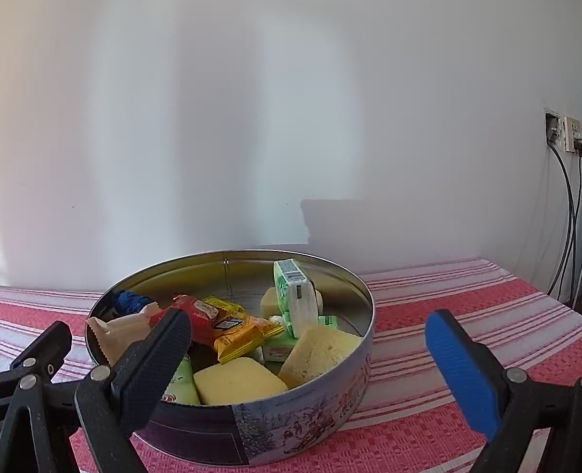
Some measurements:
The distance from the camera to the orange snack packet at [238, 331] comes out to 9.1 in.
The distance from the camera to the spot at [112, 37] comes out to 10.2 in.
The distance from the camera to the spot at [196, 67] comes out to 11.4 in.
